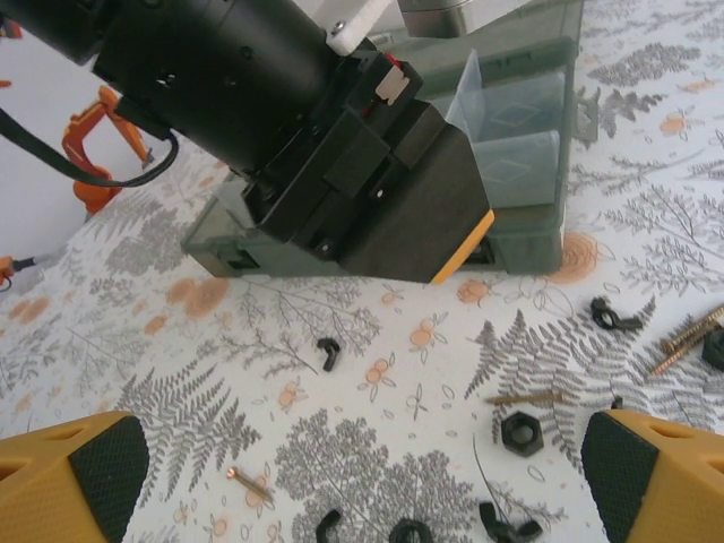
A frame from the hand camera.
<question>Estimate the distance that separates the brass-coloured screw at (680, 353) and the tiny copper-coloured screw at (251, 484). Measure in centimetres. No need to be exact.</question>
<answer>23</answer>
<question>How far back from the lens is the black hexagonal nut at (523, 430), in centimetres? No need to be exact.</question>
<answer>21</answer>
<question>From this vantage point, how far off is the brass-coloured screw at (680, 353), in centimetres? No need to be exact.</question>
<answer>21</answer>
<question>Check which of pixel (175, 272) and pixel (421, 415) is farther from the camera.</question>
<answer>pixel (175, 272)</answer>
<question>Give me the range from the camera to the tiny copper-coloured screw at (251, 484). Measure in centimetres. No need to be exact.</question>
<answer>26</answer>
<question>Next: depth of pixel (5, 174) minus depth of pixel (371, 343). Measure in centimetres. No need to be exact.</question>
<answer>33</answer>
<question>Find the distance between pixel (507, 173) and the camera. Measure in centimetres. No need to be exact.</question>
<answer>29</answer>
